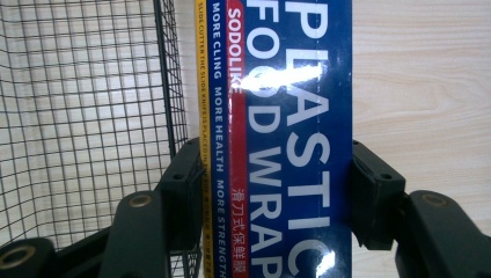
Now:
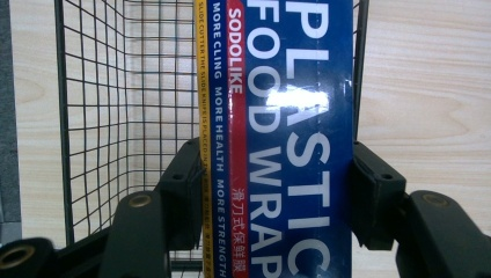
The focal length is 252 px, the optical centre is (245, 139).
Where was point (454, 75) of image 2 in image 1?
hidden
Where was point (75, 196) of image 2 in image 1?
out of view
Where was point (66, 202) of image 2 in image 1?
out of view
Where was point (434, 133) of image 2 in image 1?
hidden
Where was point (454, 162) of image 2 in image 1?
hidden
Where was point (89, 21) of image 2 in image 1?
out of view
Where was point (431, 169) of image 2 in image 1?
hidden
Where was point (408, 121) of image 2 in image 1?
hidden
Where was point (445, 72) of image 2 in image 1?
hidden
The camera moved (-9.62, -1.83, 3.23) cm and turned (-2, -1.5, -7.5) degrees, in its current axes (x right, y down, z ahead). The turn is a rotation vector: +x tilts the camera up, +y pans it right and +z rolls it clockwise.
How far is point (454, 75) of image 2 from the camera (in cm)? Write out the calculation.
Match in image 1: hidden, so can't triangulate
Depth: about 20.5 cm
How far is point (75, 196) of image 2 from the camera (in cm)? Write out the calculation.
Match in image 1: out of view, so can't triangulate
Depth: about 20.6 cm
